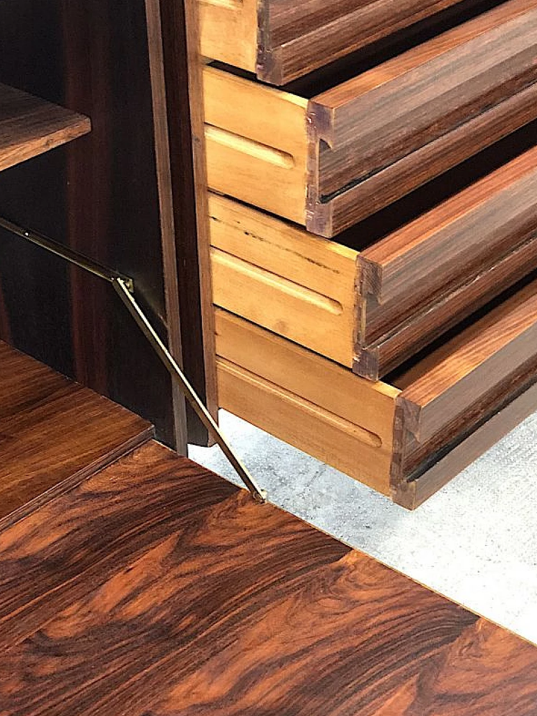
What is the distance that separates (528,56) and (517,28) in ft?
0.16

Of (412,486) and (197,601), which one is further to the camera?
(412,486)

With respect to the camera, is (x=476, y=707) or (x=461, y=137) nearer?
(x=476, y=707)

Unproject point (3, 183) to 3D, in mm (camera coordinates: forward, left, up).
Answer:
(1154, 256, 168)

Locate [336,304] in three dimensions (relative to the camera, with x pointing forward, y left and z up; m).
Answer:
(1.06, -0.06, 0.05)

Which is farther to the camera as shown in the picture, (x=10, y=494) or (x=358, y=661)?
(x=10, y=494)

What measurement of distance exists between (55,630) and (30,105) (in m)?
0.46

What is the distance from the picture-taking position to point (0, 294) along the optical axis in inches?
48.9

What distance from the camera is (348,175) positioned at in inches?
39.9

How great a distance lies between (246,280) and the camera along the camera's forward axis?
112 cm

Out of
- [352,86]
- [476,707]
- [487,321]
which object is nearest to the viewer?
[476,707]

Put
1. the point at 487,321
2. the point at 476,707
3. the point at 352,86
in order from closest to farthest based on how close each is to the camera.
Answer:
the point at 476,707 < the point at 352,86 < the point at 487,321

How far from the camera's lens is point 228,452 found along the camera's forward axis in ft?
3.43

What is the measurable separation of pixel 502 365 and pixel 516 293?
12 centimetres

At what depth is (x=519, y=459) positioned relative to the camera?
1369 millimetres

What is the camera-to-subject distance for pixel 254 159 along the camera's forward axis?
103cm

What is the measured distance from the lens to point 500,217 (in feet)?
3.75

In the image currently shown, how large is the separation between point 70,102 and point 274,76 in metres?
0.19

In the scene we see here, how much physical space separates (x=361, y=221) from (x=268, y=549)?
453mm

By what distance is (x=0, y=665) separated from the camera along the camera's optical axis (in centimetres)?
85

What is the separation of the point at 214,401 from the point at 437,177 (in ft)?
1.18

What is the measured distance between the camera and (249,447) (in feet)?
4.55

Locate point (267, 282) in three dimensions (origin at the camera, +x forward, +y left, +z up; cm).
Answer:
(110, 0, 7)
